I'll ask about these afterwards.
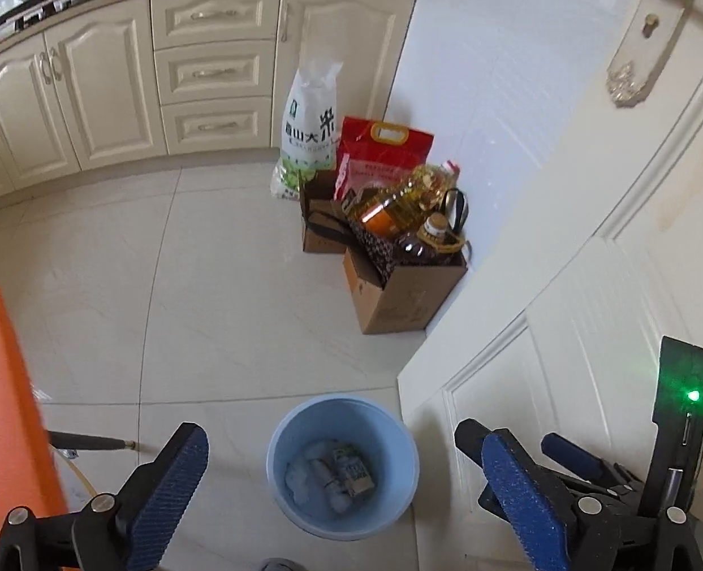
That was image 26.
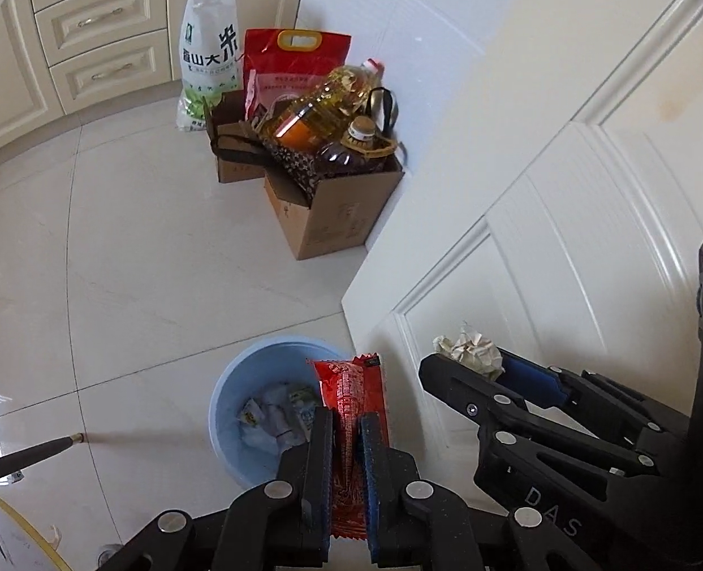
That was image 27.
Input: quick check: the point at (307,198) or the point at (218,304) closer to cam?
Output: The point at (307,198).
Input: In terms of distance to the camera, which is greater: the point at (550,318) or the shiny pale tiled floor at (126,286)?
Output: Farther: the shiny pale tiled floor at (126,286)
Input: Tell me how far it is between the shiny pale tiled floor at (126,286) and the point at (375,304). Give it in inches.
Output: Around 24.4 in, point to point.
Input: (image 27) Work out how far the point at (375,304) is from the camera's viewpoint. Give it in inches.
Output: I'd estimate 27.3 in.
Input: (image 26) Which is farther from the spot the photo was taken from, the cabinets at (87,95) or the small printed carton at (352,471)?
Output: The cabinets sits farther back.
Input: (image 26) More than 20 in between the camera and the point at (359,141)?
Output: Yes.
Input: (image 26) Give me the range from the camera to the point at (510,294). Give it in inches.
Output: It's 17.6 in away.
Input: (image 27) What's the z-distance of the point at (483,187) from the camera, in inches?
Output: The point at (483,187) sits about 13.8 in away.
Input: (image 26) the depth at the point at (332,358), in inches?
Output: 37.5 in from the camera.
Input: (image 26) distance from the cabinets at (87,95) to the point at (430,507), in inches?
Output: Best guess: 66.4 in.
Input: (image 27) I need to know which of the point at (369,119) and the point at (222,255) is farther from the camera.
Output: Farther: the point at (222,255)
